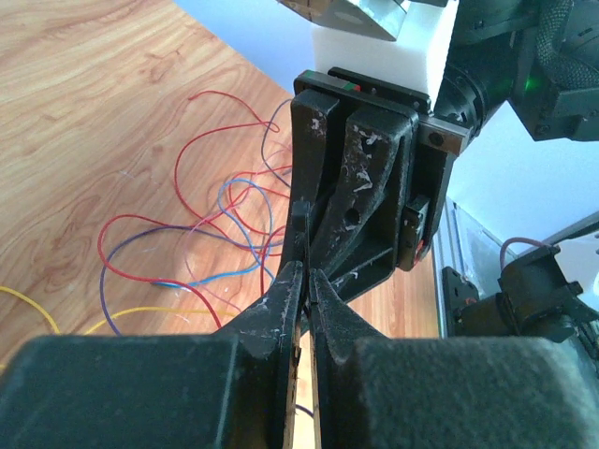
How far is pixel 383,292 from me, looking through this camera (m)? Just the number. 0.414
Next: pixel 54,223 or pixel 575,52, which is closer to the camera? pixel 575,52
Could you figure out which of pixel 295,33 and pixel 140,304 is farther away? pixel 295,33
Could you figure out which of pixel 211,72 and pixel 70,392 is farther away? pixel 211,72
